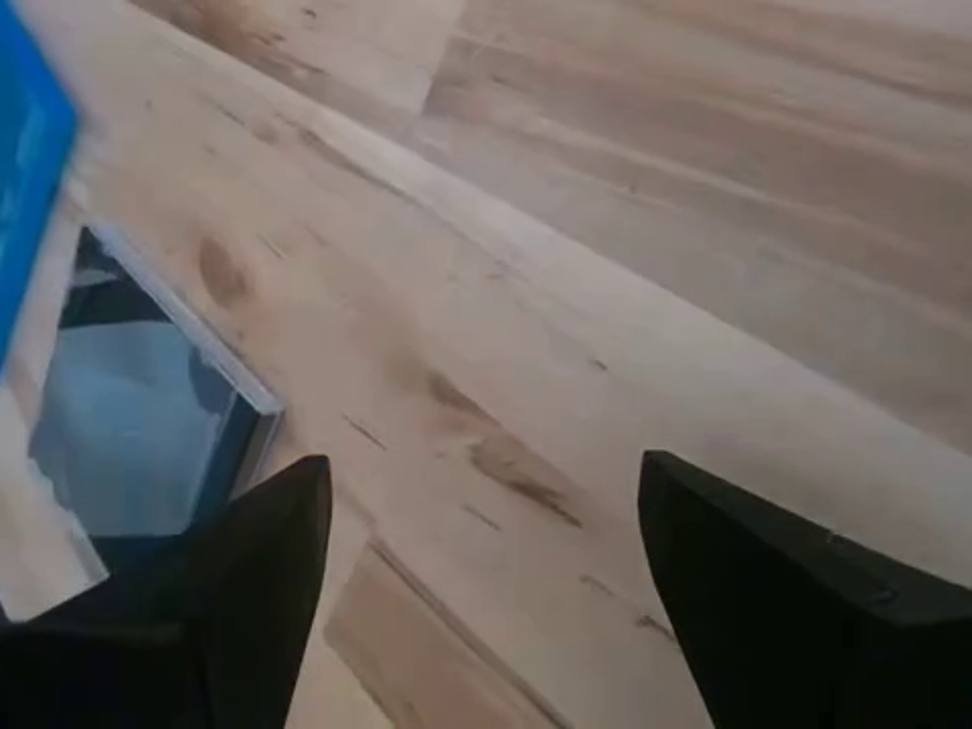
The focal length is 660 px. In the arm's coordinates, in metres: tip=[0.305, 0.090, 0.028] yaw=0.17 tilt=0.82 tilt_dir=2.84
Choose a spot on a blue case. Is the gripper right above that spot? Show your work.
Blue case: at (11, 128)
Spot straight below the gripper: (598, 451)
Gap right in the image ≈ -0.299 m
Gap up in the image ≈ 0.128 m
Image right, in the arm's axes = (cos(yaw), sin(yaw)) = (cos(0.17), sin(0.17)) = (0.986, 0.169)
Image up, in the arm's axes = (-sin(yaw), cos(yaw)) = (-0.169, 0.986)
Move = gap right × image right + gap up × image up = -0.299 × (0.986, 0.169) + 0.128 × (-0.169, 0.986) = (-0.316, 0.076) m
Goal = tip + move = (0.305, 0.090) + (-0.316, 0.076) = (-0.011, 0.166) m
Length of the move = √((-0.316)² + 0.076²) = 0.325 m
Lined up (within 0.02 m)? 0.325 ≥ 0.02, so no
